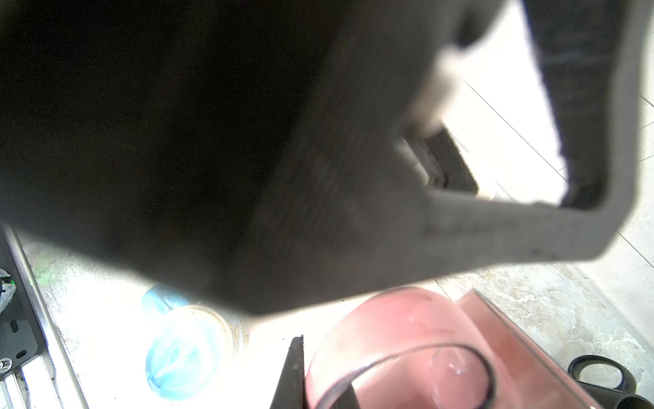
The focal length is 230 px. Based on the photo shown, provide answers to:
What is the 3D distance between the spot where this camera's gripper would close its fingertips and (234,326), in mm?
193

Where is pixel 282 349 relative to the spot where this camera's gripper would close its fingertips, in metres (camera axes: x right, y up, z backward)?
(-0.045, -0.118, -0.229)

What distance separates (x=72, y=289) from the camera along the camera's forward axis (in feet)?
1.041

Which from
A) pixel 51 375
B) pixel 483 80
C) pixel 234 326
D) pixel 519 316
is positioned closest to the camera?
pixel 234 326

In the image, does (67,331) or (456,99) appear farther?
(456,99)

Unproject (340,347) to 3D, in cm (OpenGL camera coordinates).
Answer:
(0.8, -3.5, -6.9)

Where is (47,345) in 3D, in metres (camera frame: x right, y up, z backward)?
(-0.345, -0.148, -0.292)

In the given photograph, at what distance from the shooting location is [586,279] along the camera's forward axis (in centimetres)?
43.1

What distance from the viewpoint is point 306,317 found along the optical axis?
13.38 inches

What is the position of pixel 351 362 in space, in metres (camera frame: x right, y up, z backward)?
(0.010, -0.037, -0.064)

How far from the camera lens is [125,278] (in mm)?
328

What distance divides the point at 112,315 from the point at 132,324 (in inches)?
1.21

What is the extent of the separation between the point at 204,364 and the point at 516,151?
1.915 feet

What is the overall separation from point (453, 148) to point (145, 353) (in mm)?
274

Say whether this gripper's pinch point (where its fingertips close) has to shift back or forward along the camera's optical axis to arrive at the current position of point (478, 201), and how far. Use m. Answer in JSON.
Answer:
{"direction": "back", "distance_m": 0.059}

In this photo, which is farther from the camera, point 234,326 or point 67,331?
point 67,331

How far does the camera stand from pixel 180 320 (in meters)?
0.217

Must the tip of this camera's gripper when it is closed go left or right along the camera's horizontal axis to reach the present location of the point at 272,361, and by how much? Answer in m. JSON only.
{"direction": "left", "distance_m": 0.058}

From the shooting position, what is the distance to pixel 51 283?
0.316 metres

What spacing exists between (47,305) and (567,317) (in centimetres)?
80.1

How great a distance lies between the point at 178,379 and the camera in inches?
8.08

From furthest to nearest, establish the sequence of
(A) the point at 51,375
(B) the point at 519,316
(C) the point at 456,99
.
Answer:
(C) the point at 456,99 → (B) the point at 519,316 → (A) the point at 51,375

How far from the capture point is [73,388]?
28.3cm

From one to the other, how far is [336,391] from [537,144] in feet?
1.764

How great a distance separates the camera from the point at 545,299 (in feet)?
1.302

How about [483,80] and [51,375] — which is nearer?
[51,375]

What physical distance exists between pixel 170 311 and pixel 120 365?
0.157m
